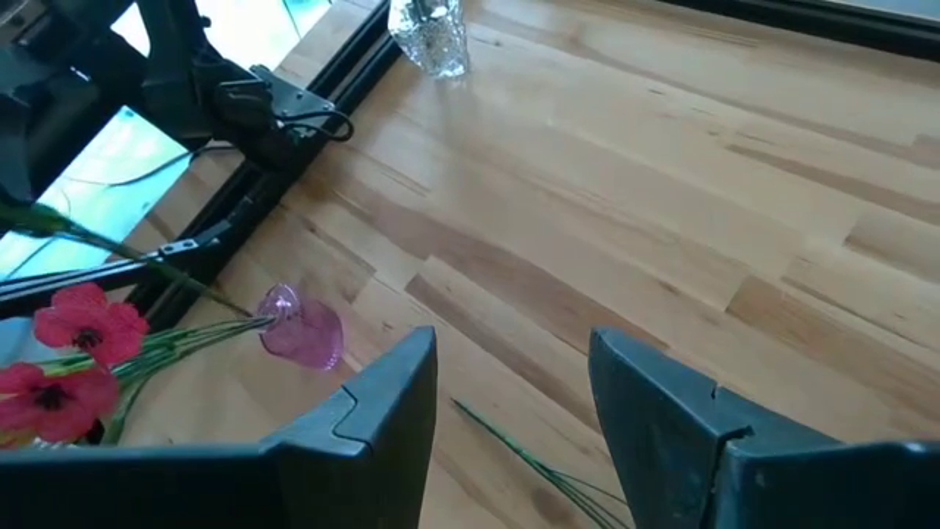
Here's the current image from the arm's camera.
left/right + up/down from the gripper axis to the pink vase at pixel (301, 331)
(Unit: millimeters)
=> left by 169 millimeters; down by 148 millimeters
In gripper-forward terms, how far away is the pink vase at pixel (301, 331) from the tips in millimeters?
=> around 279 millimeters
